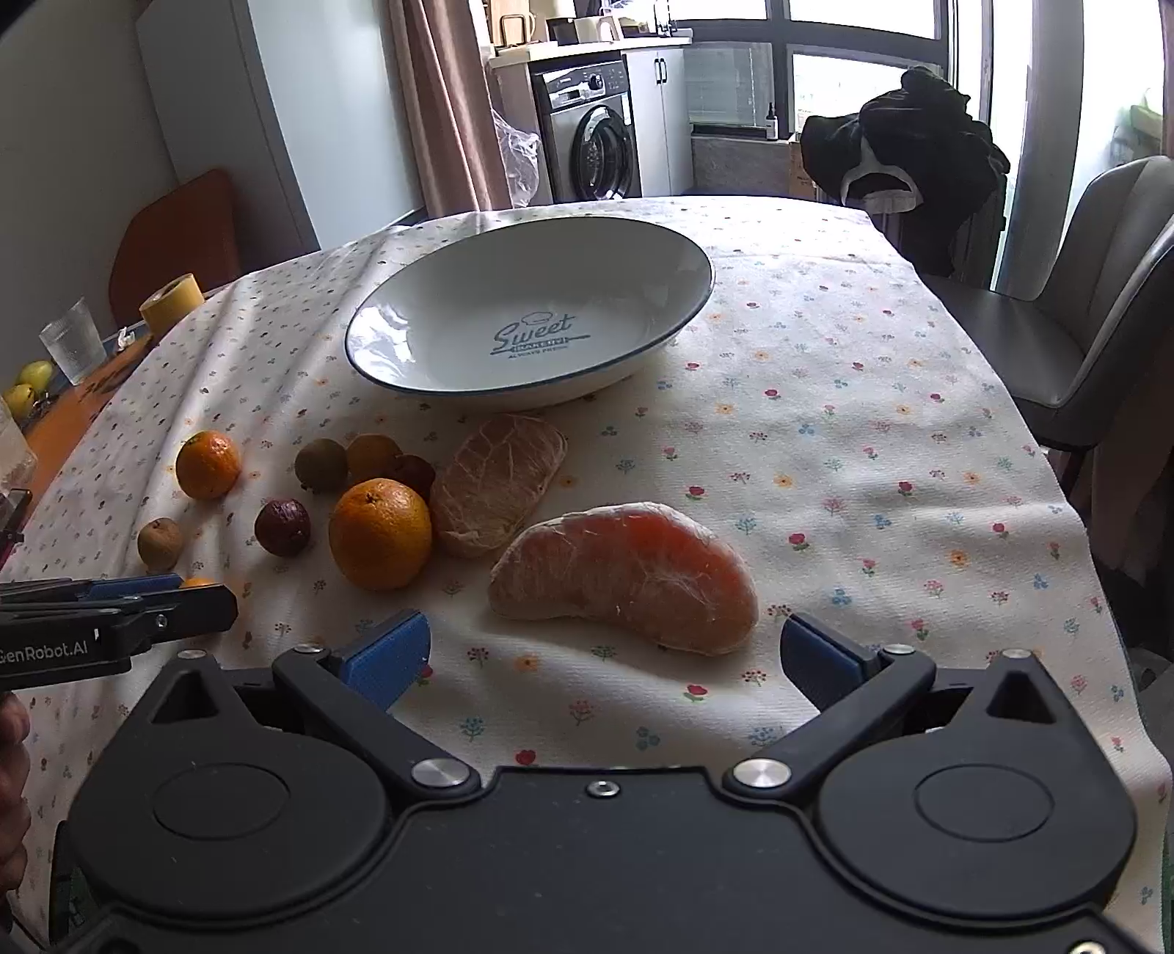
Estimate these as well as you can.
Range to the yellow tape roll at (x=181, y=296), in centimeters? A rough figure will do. 44 centimeters
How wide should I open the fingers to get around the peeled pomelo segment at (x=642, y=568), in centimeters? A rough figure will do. 4 centimeters
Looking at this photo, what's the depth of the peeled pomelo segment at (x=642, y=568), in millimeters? 167 millimeters
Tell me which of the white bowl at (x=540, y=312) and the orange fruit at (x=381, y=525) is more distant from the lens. The white bowl
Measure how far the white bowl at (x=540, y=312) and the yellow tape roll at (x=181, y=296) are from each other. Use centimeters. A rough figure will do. 45 centimeters
